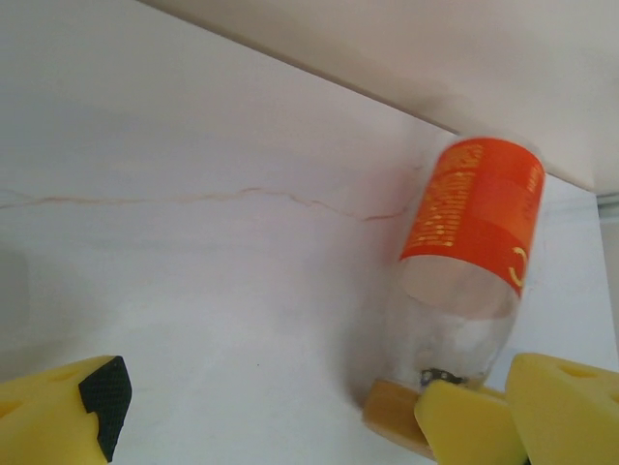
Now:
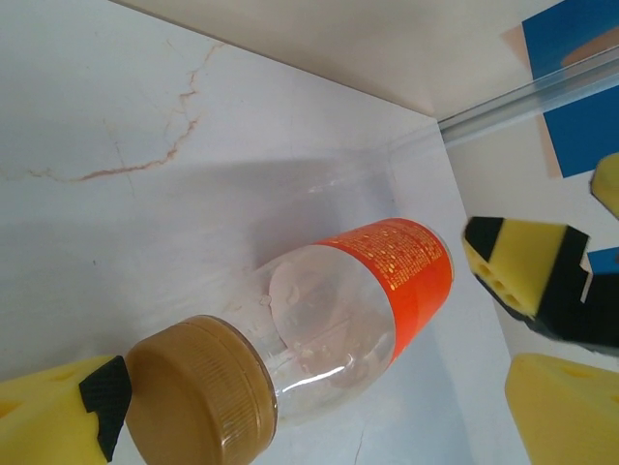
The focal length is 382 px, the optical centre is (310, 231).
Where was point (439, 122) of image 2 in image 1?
[598, 197]
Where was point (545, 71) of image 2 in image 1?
out of view
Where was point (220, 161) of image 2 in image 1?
hidden
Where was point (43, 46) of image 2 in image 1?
[358, 137]
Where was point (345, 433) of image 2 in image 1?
hidden
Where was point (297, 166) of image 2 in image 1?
hidden
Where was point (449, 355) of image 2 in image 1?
hidden
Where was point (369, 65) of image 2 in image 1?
[545, 147]
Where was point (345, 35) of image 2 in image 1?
[533, 127]
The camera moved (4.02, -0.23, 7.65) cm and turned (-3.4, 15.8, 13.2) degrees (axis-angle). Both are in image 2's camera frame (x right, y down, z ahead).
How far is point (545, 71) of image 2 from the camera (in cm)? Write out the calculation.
In image 1: out of view, so can't triangulate
Depth ≈ 46.7 cm
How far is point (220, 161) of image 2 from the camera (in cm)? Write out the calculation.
In image 1: hidden, so can't triangulate
Depth ≈ 16.5 cm
